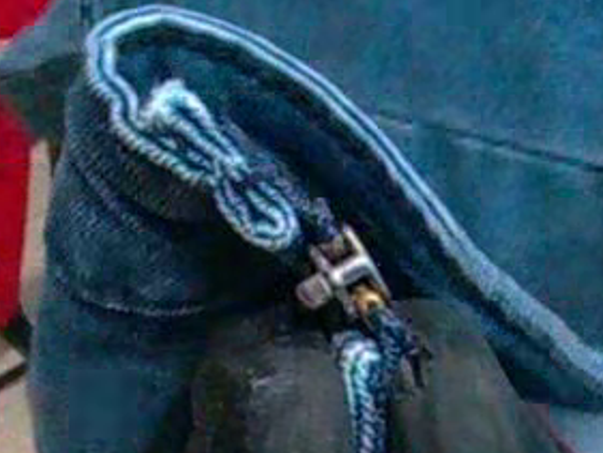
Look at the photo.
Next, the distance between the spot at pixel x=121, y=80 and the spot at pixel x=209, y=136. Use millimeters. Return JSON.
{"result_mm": 10}
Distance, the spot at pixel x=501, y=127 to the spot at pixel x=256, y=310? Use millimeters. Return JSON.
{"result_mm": 56}
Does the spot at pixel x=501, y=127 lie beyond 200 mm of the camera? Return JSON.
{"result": false}
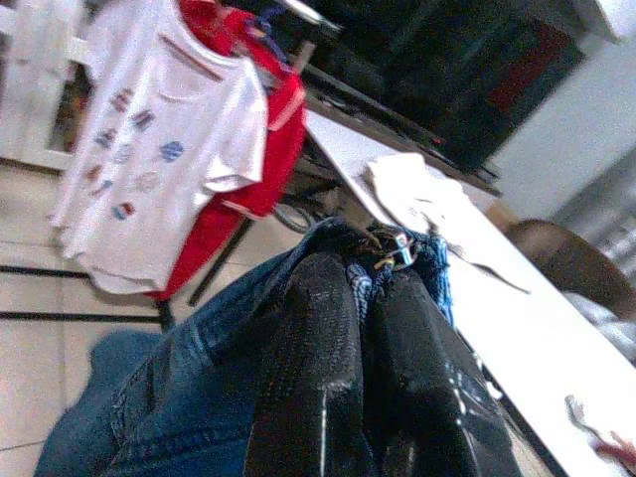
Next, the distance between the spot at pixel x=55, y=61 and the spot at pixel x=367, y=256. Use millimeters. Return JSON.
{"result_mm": 1182}
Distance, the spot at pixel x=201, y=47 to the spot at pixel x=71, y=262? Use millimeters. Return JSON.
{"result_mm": 673}
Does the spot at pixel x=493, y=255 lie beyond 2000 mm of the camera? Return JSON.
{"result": false}
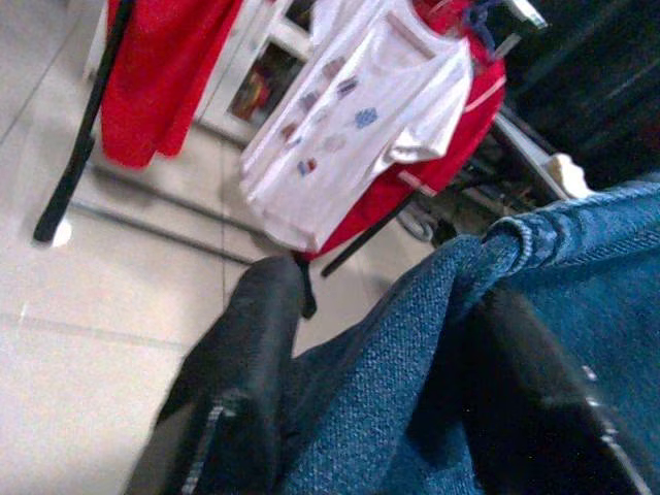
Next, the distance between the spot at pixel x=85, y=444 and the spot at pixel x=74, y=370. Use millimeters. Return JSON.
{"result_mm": 127}
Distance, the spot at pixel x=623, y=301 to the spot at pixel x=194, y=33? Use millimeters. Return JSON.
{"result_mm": 759}
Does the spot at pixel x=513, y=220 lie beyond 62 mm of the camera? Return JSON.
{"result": true}
